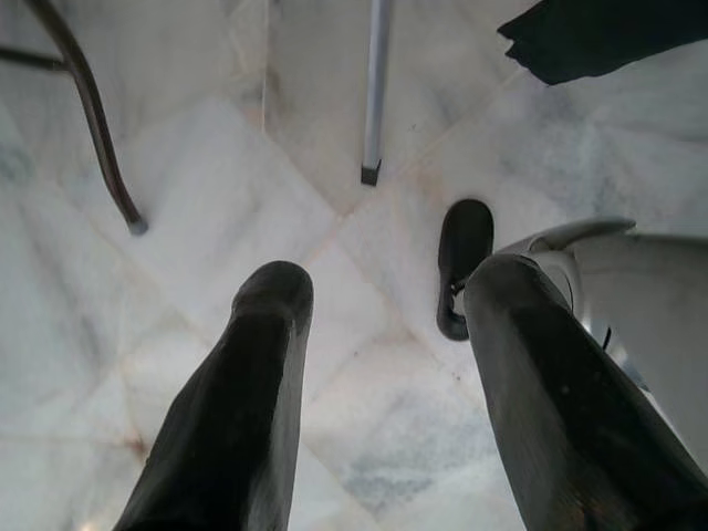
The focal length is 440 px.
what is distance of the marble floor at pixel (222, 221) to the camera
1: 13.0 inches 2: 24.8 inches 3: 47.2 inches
2

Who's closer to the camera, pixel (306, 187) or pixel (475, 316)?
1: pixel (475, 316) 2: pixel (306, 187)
1

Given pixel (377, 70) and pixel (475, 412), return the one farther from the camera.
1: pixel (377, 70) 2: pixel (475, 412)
2

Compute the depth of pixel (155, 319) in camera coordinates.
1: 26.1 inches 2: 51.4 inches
1

